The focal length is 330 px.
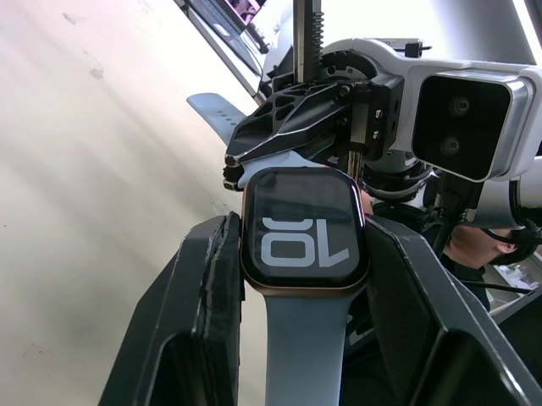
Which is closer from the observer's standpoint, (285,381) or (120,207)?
(285,381)

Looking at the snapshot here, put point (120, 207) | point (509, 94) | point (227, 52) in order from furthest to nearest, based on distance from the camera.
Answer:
point (227, 52), point (120, 207), point (509, 94)

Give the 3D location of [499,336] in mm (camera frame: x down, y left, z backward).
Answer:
(23, -39, -56)

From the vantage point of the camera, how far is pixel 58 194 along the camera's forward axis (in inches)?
5.55

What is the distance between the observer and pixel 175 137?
0.823ft

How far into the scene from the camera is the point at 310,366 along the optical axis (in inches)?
3.47

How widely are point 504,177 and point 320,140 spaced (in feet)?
0.255

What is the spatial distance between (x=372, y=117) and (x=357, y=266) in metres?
0.085

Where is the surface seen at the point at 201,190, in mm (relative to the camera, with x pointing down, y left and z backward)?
(-8, 49, -238)

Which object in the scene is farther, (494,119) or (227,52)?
(227,52)

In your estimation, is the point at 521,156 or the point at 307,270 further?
the point at 521,156

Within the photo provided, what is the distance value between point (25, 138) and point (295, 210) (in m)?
0.128

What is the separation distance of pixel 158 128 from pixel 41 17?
0.306ft

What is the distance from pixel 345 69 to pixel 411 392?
0.466 feet

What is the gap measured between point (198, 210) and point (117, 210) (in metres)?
0.064

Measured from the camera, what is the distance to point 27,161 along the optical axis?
0.138m

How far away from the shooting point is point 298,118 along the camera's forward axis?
0.418 feet

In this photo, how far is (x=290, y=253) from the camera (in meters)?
0.087

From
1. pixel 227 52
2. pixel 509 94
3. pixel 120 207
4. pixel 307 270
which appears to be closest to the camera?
pixel 307 270

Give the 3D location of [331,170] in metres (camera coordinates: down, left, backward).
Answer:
(-0.010, -0.019, -0.106)

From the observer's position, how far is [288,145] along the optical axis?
121 mm

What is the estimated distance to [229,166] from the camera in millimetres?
119

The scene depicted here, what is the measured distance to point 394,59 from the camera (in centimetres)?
15.4
